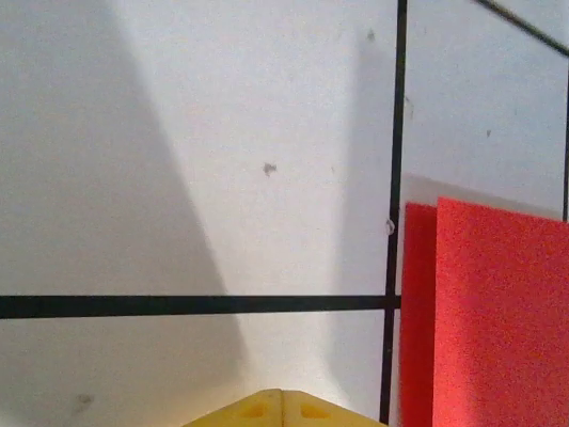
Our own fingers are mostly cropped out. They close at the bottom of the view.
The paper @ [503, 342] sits 14.1 centimetres from the camera.
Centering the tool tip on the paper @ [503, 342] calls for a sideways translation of 7.7 centimetres right.
